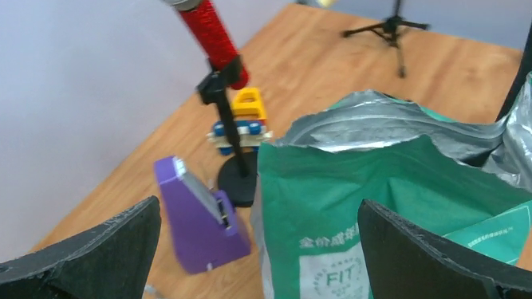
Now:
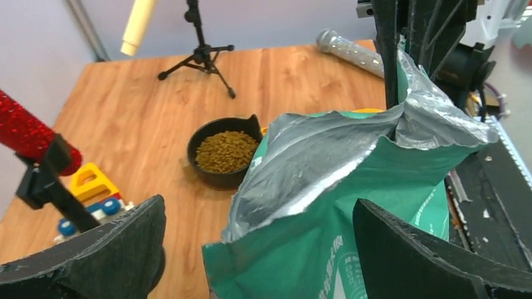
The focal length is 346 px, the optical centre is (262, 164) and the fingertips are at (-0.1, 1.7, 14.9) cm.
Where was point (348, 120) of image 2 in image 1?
[430, 119]
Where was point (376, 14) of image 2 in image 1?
[530, 37]
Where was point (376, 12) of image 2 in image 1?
[531, 35]
